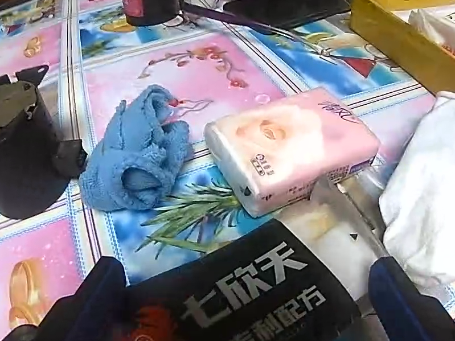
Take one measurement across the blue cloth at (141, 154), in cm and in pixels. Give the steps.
Real span ≈ 4.2 cm
Edge pixels: (103, 135), (180, 174)
Span in pixels = sqrt((180 - 103)^2 + (174 - 135)^2) = 86 px
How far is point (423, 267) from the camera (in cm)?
12.3
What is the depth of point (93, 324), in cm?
8.2
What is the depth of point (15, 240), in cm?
15.8
